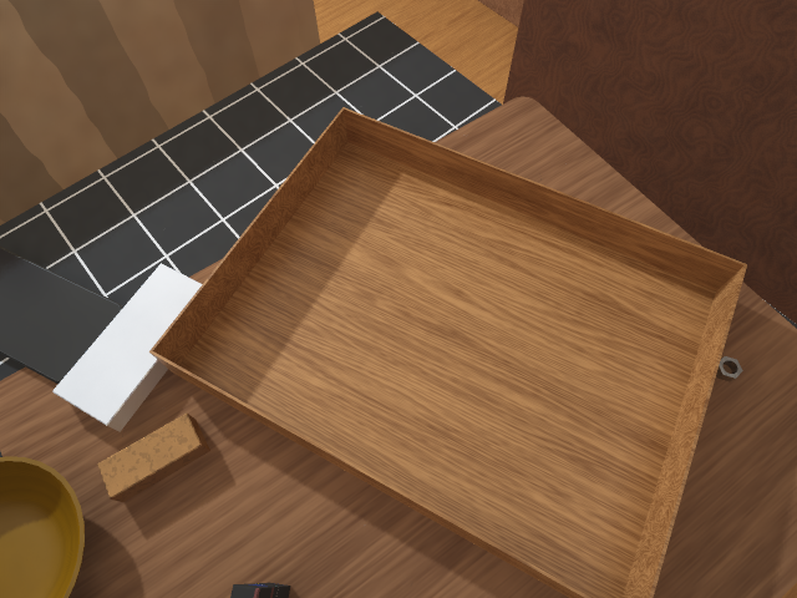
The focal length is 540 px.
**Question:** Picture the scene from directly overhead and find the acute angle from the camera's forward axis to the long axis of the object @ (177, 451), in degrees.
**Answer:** 59

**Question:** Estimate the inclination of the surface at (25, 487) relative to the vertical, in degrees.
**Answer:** 50

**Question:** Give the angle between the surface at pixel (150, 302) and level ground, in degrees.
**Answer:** 0

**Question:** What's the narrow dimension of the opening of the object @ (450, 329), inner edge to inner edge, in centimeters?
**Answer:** 26.7

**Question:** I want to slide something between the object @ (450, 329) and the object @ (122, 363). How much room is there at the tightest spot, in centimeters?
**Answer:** 0.5

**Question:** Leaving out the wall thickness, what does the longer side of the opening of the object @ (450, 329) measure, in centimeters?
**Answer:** 35.6

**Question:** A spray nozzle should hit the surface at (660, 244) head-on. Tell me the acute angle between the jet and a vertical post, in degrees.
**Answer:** 90

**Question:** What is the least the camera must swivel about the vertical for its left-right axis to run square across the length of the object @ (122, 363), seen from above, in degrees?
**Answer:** 30

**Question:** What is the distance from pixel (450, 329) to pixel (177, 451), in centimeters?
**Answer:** 22.1

